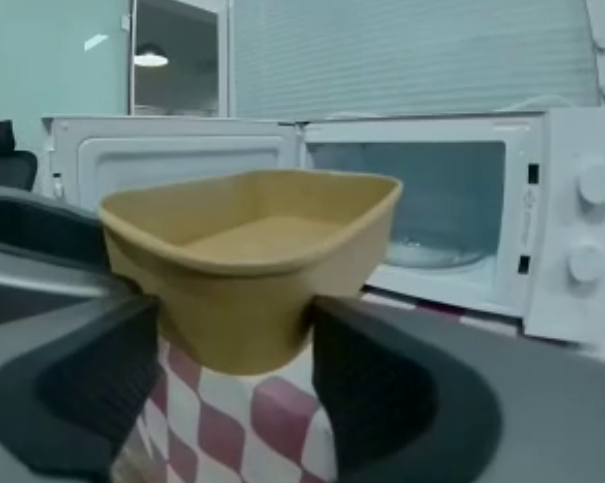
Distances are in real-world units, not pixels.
Quick check: how far is pixel [164, 215] from pixel [298, 98]?
Answer: Close to 81.7cm.
What distance separates pixel [182, 48] from the camera?
Answer: Roughly 124.3cm.
camera to pixel [407, 316] distance pls
Answer: Its depth is about 9.9cm.
